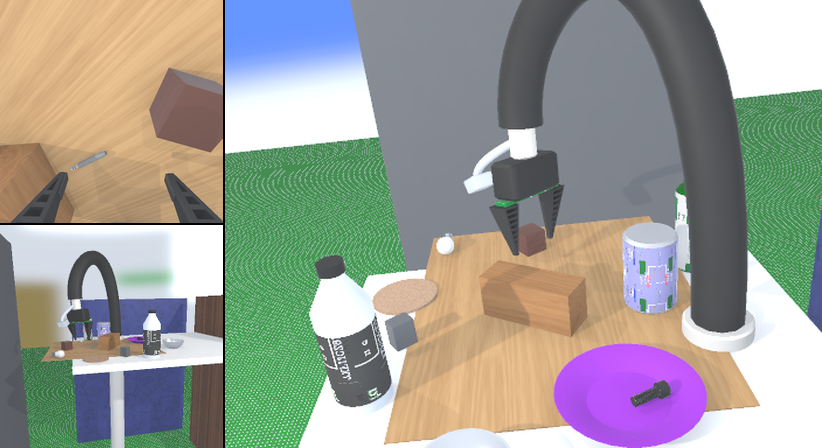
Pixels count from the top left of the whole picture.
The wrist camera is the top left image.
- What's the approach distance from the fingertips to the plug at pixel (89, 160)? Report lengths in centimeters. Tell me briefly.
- Close to 4.1 cm.
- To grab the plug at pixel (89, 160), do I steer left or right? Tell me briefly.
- Left, as far as I can tell.
